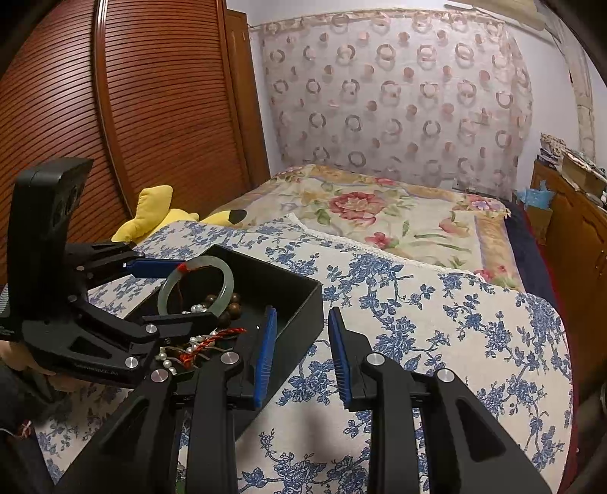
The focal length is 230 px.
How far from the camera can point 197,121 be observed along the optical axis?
0.886 m

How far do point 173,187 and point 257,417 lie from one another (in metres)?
1.006

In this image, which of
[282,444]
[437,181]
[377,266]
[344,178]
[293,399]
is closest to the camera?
[282,444]

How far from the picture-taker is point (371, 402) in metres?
0.065

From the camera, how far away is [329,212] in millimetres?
975

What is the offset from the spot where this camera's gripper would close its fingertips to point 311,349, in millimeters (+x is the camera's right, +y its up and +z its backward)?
(7, -43, -59)

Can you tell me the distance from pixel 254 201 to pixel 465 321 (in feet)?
3.257

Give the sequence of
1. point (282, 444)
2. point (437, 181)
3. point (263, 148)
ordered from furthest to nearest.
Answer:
point (263, 148) → point (437, 181) → point (282, 444)

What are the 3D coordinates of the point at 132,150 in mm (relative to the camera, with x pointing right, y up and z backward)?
(-650, 407, -653)

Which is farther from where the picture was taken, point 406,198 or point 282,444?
point 406,198

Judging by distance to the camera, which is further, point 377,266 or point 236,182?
point 236,182

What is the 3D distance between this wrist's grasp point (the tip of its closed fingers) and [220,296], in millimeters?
69

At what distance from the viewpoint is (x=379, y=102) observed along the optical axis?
1.483 meters

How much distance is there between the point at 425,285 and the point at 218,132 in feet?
3.884

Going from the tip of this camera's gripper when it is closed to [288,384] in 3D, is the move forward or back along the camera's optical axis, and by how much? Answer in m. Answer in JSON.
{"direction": "forward", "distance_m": 0.034}

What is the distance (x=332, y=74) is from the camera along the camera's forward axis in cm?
148.9

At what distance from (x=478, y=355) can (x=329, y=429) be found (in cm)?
14.2

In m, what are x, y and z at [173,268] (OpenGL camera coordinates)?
(-0.116, -0.011, -0.188)

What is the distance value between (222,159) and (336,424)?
4.054 ft

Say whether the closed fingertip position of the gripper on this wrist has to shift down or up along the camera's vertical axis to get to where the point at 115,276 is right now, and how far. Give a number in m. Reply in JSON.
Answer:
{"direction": "up", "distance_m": 0.020}

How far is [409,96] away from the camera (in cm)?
134.6

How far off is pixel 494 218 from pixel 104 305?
4.316 feet

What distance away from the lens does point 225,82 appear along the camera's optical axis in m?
0.935

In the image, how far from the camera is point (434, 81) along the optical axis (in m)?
1.172

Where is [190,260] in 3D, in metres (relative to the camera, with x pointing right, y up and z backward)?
(-0.099, -0.004, -0.191)

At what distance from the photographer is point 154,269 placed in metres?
0.176

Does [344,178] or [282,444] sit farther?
[344,178]
